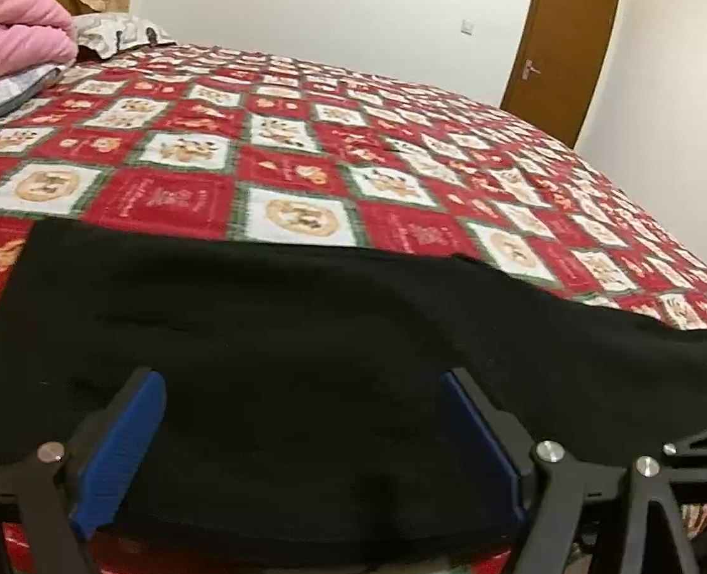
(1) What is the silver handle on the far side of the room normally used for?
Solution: Opening and closing the door
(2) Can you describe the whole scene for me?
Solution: A black piece of fabric lies on a bed covered with a red and white patterned bedspread, with a gripper's two blue-padded fingers in front of it. Pink and white bedding is piled at the far left. Behind the bed are pale walls and a brown door.
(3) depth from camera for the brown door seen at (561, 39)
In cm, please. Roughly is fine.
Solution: Approximately 217 centimeters
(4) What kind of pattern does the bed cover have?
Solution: Red and white squares with small pictures
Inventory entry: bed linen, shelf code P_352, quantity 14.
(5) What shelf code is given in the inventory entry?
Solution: The shelf code is P_352.
